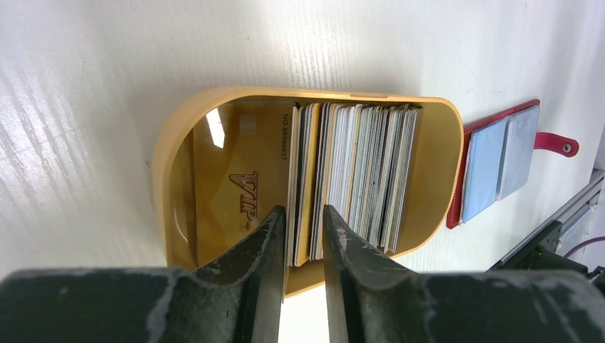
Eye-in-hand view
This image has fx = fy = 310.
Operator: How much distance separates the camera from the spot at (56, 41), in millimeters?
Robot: 114 mm
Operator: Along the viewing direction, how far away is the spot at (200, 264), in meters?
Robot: 0.156 m
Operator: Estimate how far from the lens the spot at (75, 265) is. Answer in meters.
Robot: 0.137 m
